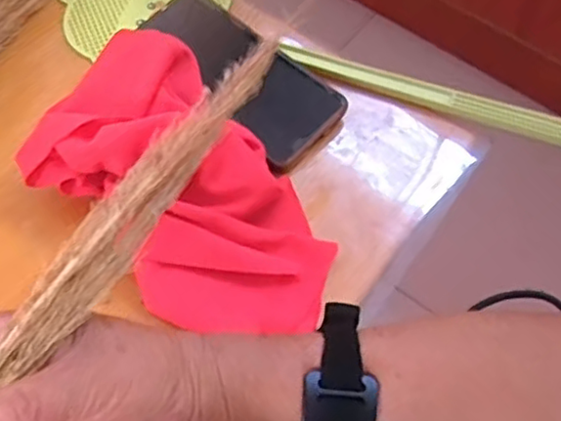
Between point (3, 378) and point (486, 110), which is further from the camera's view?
point (486, 110)

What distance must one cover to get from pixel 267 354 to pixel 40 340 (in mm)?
104

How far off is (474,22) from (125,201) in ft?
2.803

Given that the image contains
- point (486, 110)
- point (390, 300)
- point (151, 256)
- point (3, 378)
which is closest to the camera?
point (3, 378)

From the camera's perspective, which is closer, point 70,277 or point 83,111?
point 70,277

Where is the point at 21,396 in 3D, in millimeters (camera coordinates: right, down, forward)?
(-102, 73, 257)

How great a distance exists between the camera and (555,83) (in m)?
1.027

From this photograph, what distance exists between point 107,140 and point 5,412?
0.661ft

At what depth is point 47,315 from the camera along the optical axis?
27.5cm

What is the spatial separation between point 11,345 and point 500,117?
1.225 ft

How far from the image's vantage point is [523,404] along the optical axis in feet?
1.021

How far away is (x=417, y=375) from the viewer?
31.7 centimetres

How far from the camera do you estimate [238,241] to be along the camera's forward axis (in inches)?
16.51

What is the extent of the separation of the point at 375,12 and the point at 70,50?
0.760 metres

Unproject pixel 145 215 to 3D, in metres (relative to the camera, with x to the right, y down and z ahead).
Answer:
(-0.062, 0.002, 0.303)

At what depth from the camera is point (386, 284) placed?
1.457ft

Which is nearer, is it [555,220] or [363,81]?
[363,81]

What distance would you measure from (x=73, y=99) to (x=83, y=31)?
0.115 m

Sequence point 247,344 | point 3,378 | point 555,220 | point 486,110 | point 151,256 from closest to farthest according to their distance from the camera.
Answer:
point 3,378, point 247,344, point 151,256, point 486,110, point 555,220

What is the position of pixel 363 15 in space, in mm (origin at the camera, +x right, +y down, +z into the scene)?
(149, -353, 1188)

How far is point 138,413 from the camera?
286 mm

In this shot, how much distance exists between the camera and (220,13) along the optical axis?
1.690ft

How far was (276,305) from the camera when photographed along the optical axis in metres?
0.415
